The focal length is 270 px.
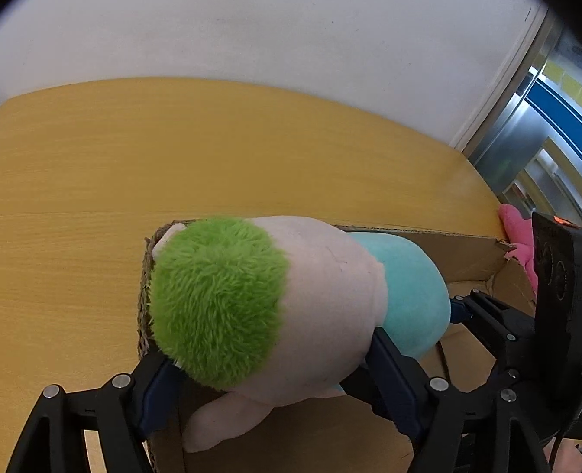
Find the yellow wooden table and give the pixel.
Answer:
(59,180)

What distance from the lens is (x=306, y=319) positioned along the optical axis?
0.274 ft

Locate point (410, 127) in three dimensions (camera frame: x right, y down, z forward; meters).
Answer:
(0.351, -0.320, 0.677)

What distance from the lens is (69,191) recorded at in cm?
20.3

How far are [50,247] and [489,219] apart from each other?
73.9 cm

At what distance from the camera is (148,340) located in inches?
3.54

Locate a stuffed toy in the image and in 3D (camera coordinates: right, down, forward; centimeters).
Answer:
[299, 301], at (0.3, 2.1, 8.4)

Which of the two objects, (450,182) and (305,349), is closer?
(305,349)

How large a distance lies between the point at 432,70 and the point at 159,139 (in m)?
0.660

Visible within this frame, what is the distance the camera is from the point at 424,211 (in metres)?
0.382

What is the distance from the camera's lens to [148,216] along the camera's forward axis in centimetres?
21.9

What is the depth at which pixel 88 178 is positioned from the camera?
221 mm

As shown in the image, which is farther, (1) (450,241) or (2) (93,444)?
(1) (450,241)

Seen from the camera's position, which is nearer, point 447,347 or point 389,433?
point 389,433

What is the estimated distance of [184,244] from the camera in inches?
3.41

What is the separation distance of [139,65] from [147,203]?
0.410 metres

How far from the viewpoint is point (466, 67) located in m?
0.504

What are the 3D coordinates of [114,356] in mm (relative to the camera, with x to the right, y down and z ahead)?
(-121, 80, 139)

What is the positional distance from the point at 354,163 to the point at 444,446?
39.4 cm
